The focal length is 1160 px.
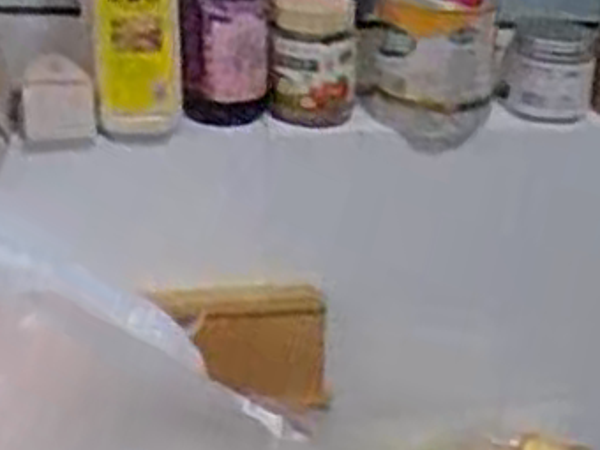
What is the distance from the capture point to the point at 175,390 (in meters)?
0.898

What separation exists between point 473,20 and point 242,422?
0.368 m

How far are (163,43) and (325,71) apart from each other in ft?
0.468

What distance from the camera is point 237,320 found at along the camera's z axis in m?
1.133

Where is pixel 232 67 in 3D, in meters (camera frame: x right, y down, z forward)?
(-0.056, -0.135, 1.029)

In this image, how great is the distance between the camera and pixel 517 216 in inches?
46.43

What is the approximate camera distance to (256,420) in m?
0.907

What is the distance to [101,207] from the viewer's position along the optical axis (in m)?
1.239

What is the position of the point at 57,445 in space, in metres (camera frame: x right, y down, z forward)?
(-0.170, 0.159, 0.881)

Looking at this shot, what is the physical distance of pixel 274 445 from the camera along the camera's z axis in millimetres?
897

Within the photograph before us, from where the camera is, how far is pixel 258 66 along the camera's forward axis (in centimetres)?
104.5

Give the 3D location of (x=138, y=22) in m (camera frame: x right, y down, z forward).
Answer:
(-0.125, -0.163, 0.973)

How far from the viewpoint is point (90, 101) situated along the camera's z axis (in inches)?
40.26

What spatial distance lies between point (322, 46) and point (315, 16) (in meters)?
0.026

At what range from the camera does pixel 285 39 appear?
1037 mm
